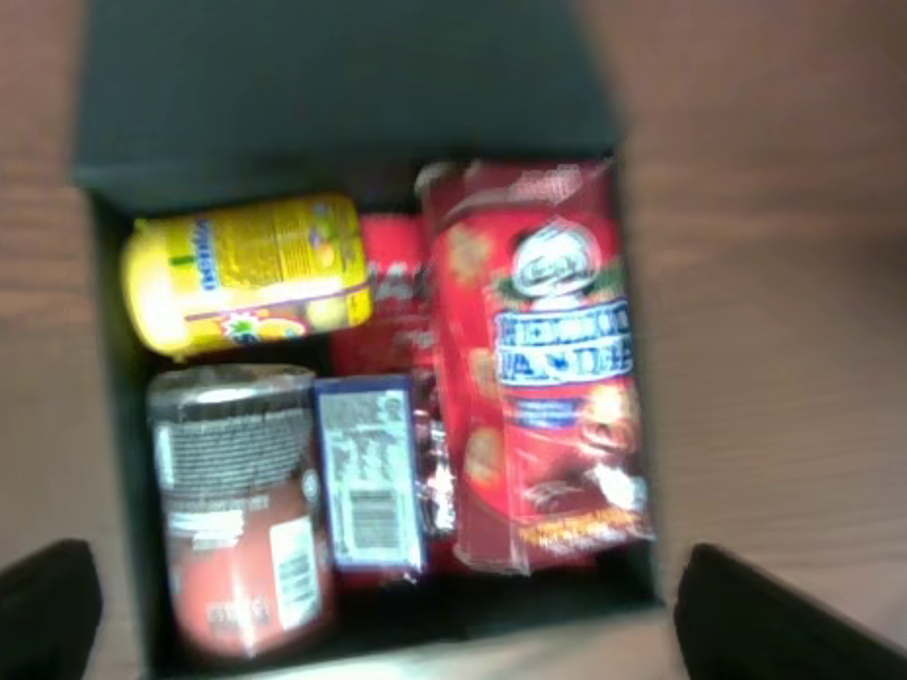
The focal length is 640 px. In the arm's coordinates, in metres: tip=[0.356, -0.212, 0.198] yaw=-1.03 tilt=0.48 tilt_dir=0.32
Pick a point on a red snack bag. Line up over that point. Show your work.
Red snack bag: at (530, 313)
Going straight down, the gripper lands at: (333, 441)
Error right in the picture ≈ 0.068 m
Error up in the picture ≈ 0.049 m
Picture right, in the arm's axes = (cos(yaw), sin(yaw)) = (cos(-1.03), sin(-1.03)) = (0.515, -0.857)
Picture up, in the arm's axes = (-sin(yaw), cos(yaw)) = (0.857, 0.515)
Move = error right × picture right + error up × picture up = 0.068 × (0.515, -0.857) + 0.049 × (0.857, 0.515) = (0.077, -0.033) m
Goal = tip + move = (0.356, -0.212) + (0.077, -0.033) = (0.433, -0.245) m
Distance to move = √(0.077² + (-0.033)²) = 0.084 m
Lined up before moving (within 0.02 m)? 0.084 ≥ 0.02, so no
